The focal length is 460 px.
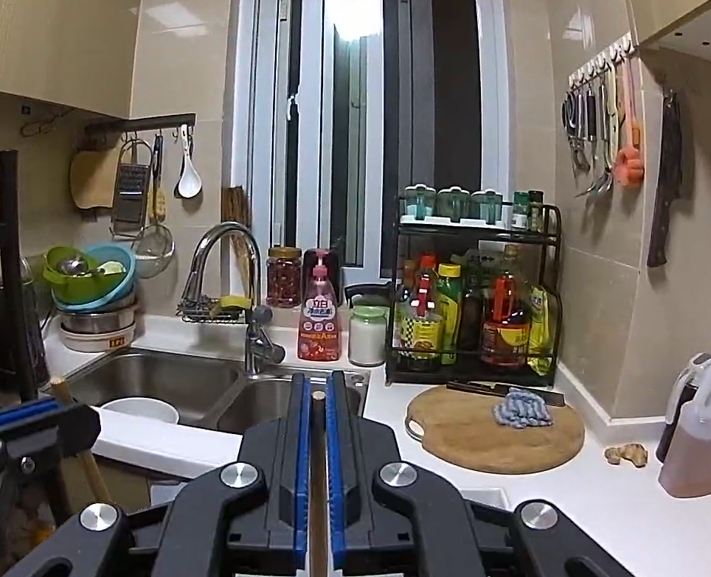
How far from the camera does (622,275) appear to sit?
71.4 centimetres

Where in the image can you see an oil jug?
(706, 430)

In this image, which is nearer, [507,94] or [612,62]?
[612,62]

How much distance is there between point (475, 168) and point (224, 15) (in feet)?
2.740

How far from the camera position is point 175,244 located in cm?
120.2

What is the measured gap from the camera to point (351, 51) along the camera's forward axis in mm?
1173

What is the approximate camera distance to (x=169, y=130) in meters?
1.145

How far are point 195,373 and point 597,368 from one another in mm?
943

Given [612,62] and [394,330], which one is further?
[394,330]

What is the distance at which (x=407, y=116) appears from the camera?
118.3 centimetres

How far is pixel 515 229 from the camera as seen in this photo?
1009 mm

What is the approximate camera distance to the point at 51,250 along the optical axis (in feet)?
3.377

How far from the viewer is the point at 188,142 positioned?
114.7 cm

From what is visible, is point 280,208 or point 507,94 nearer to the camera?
point 507,94

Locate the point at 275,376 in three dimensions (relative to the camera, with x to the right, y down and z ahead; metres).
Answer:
(-0.194, 0.217, 1.083)

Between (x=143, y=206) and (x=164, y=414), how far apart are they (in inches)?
23.24

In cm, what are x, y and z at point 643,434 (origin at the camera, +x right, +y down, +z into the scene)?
(53.4, 26.7, 67.9)

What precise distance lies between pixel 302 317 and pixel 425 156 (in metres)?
0.546
